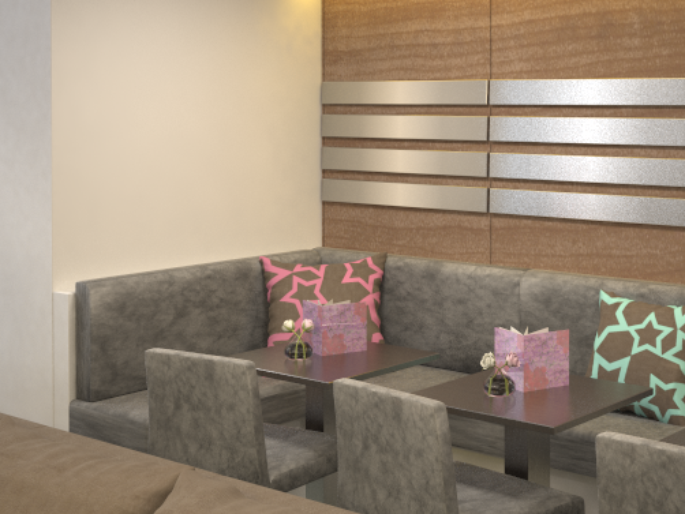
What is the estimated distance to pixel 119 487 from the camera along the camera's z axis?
271cm

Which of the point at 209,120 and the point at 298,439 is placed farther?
the point at 209,120

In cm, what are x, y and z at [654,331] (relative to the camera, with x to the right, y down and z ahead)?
(98, 24, 378)

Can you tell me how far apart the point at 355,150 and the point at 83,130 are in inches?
46.0

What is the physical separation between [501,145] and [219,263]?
3.72 feet

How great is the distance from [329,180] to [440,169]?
0.59 m

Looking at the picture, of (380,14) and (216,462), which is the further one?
(380,14)

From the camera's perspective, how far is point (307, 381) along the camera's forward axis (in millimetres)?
3585

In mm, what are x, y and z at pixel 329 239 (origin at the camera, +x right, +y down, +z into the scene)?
(-52, -77, 5116)

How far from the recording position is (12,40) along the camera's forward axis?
427cm

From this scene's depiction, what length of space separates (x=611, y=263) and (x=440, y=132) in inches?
34.6

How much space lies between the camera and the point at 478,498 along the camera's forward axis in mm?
3091

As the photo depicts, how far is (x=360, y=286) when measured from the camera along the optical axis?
4.56m

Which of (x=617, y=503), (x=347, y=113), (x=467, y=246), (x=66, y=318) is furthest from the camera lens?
(x=347, y=113)

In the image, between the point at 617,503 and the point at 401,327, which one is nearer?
the point at 617,503

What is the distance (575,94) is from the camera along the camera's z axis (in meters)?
4.19

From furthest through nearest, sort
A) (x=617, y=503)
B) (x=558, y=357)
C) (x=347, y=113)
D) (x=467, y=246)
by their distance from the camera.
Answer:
(x=347, y=113)
(x=467, y=246)
(x=558, y=357)
(x=617, y=503)

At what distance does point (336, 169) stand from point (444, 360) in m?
1.00

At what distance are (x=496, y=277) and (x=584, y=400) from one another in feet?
3.67

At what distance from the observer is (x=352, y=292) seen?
4.54 meters

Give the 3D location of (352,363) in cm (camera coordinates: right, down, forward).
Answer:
(4, 32, 377)

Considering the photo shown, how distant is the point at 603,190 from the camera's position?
4.17 metres

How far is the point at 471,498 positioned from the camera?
309 centimetres
